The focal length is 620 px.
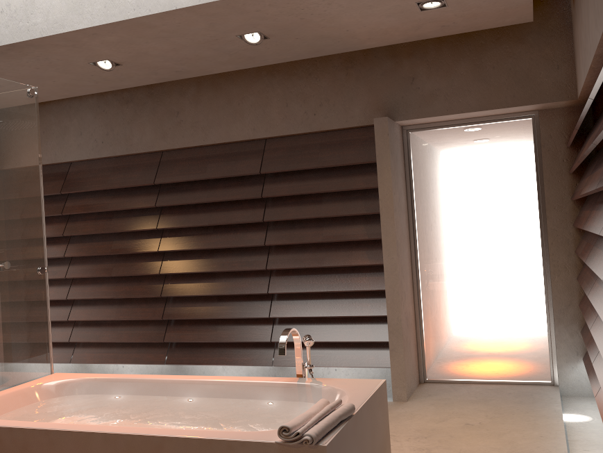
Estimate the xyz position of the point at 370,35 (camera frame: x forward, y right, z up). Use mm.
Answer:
(4036, 454, 1265)

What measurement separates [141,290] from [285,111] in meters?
1.96

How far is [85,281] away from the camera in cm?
558

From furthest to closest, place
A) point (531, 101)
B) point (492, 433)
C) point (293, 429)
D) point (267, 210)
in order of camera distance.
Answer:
point (267, 210)
point (531, 101)
point (492, 433)
point (293, 429)

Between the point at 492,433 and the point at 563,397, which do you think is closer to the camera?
the point at 492,433

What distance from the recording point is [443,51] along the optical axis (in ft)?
14.4

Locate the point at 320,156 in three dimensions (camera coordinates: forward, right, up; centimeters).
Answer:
(472, 14, 54)

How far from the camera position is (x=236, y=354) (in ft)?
16.4

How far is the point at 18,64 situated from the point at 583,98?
12.6 ft

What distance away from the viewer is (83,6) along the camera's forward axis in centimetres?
360

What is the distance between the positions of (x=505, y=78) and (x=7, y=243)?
3.35 m

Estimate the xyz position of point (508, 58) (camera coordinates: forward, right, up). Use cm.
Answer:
(424, 145, 117)

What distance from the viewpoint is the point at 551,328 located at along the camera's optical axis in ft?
14.5

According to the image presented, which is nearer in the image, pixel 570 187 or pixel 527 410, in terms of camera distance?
pixel 527 410

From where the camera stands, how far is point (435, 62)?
442 centimetres

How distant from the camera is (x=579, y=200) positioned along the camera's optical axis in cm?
433

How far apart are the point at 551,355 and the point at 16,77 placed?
441cm

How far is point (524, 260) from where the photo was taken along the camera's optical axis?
4.50 m

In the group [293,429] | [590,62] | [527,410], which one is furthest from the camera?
[527,410]

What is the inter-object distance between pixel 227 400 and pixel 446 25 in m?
2.66

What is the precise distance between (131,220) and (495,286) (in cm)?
306

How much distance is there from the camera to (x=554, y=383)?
4.44m

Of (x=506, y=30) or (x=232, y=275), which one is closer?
(x=506, y=30)
